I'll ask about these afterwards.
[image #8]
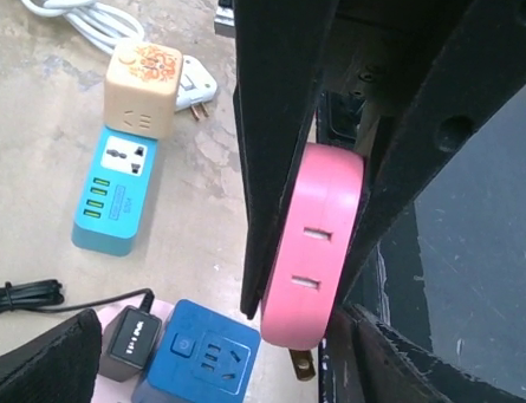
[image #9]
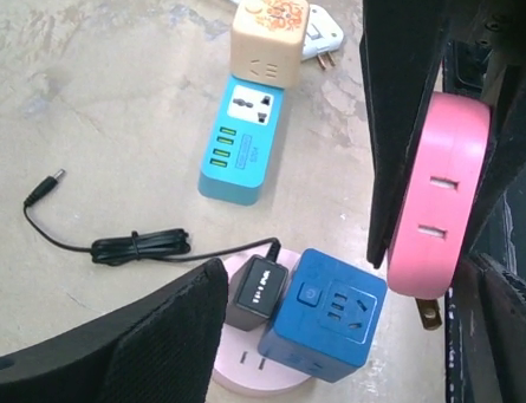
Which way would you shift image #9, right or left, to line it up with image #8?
Left
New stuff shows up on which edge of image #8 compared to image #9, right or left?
Right
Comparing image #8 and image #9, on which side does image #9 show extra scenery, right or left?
Left
